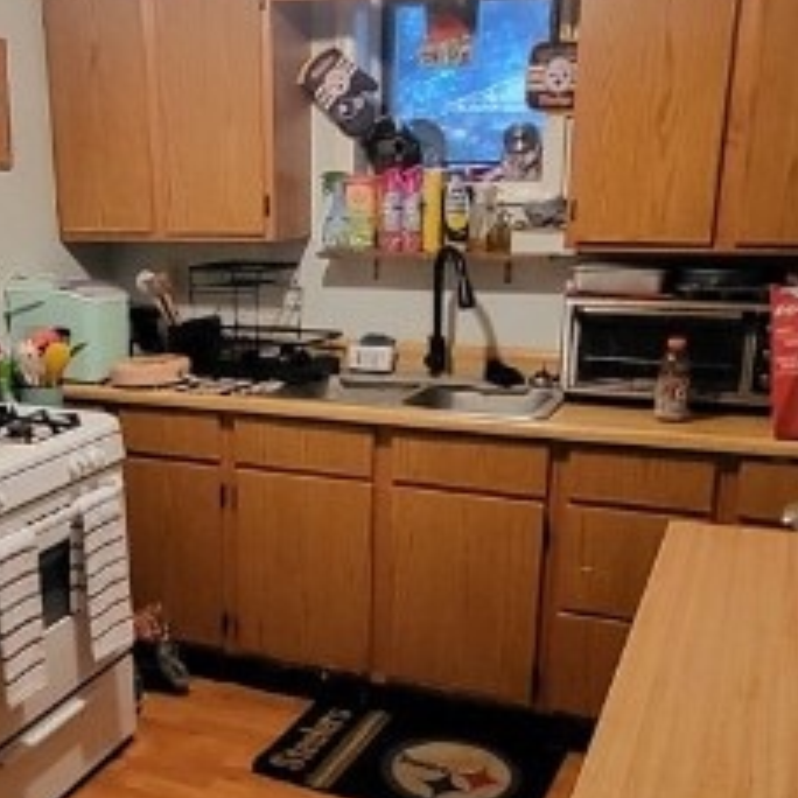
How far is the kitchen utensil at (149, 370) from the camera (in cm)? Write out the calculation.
Edges: (109, 373), (190, 369)
Real span ≈ 25.0 cm
Apparent span = √((190 − 109)² + (373 − 369)²) = 81 px
Focal length ≈ 1060 px
Depth = focal length × real span / apparent span = 1060 × 25.0 / 81 = 327.2 cm
